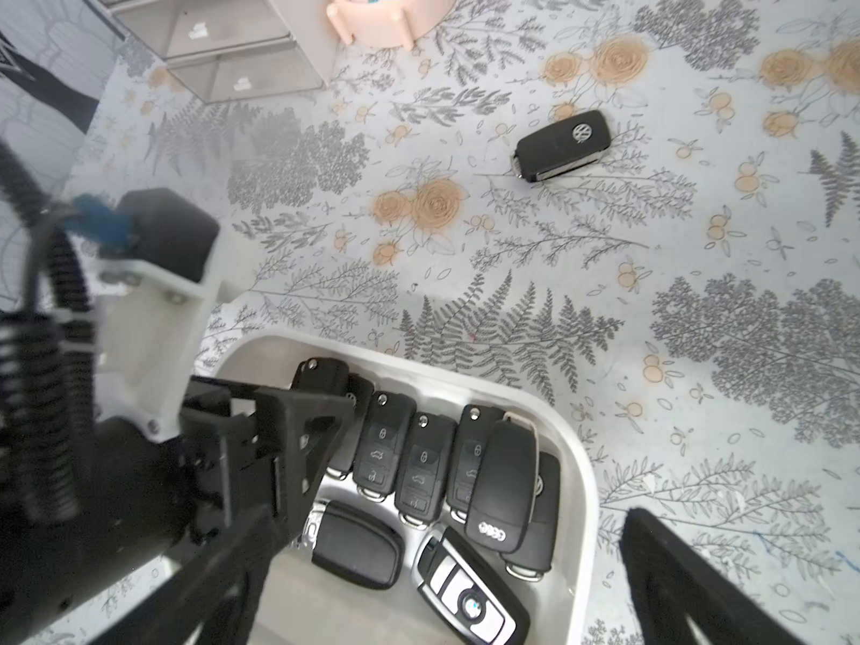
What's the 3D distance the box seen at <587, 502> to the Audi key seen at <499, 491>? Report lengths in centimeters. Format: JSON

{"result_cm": 5.3}

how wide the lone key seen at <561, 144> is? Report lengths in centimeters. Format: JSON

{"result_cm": 3.5}

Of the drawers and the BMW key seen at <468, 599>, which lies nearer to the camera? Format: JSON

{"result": "BMW key"}

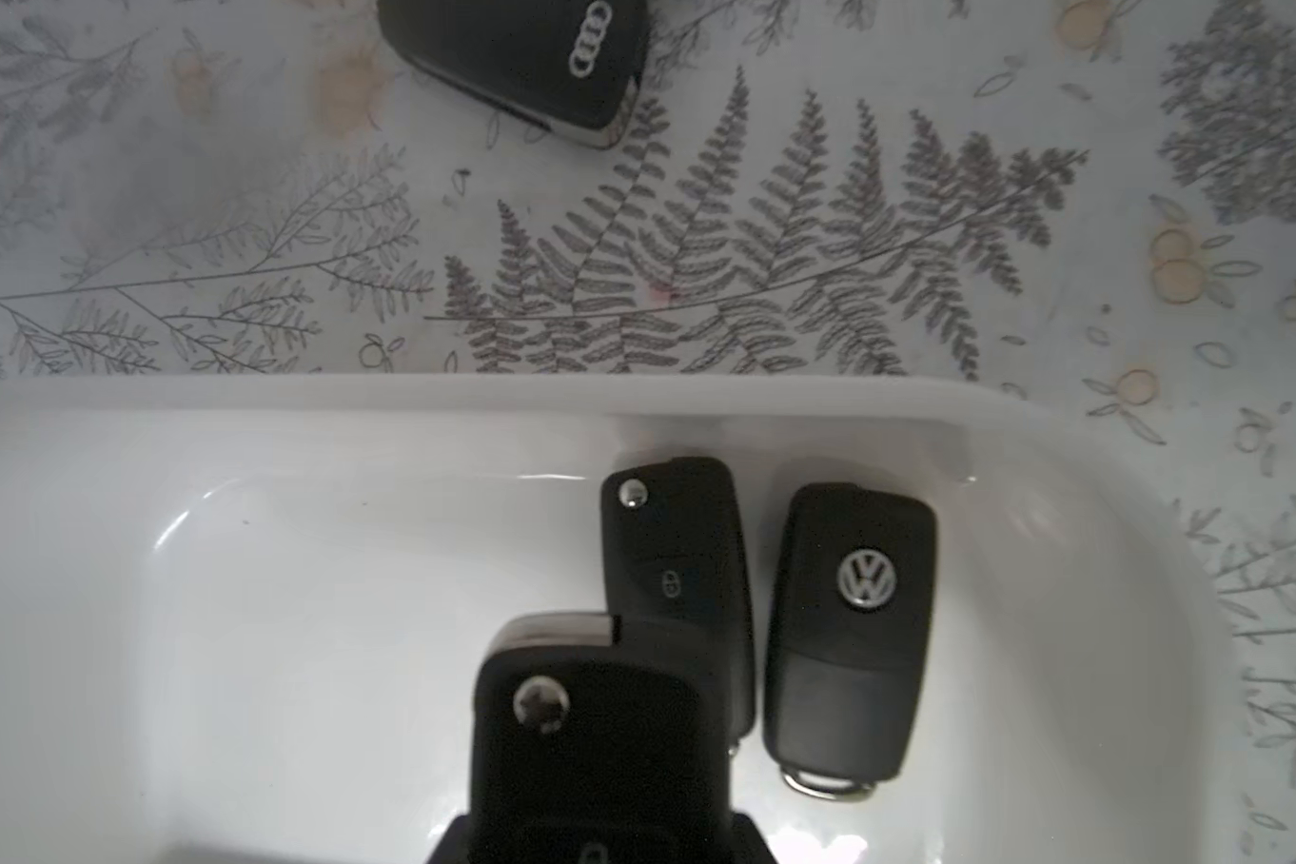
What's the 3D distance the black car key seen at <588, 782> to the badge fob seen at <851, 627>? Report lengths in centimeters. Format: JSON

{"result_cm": 8.8}

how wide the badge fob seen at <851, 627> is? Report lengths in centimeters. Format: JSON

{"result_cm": 3.4}

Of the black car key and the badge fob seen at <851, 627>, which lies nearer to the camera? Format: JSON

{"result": "black car key"}

